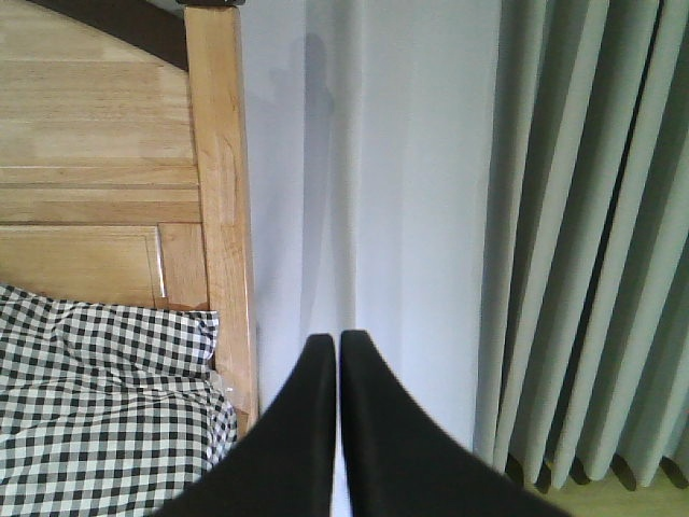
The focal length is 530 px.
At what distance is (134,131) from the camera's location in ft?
2.402

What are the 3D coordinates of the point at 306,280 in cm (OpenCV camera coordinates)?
(-4.7, 8.1, 93.9)

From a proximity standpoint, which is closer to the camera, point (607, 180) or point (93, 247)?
point (93, 247)

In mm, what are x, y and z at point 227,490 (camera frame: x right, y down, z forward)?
(-13, 31, 66)

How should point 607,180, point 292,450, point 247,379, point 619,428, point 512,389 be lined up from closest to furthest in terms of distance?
point 292,450, point 247,379, point 607,180, point 512,389, point 619,428

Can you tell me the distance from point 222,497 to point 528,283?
1.042 metres

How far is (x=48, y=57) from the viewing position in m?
0.696

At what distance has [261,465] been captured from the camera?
71mm

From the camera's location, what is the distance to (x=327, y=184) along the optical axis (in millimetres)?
880

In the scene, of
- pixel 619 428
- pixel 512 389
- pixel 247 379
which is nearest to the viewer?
pixel 247 379

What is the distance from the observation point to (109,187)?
759 millimetres

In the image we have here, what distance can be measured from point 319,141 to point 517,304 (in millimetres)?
521

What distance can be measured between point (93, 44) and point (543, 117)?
0.728 metres

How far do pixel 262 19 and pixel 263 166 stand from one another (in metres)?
0.226

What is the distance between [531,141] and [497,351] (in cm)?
41.9

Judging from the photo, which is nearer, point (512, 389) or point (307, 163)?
point (307, 163)

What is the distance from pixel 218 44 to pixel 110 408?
47.8cm

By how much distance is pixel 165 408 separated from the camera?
0.687 meters

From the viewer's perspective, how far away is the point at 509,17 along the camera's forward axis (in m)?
0.873

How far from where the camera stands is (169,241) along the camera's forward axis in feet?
2.593

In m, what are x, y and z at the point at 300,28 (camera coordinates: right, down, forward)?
(-0.050, -0.320, 0.833)

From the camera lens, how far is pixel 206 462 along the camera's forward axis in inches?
25.96

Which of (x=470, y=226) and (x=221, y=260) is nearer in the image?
(x=221, y=260)
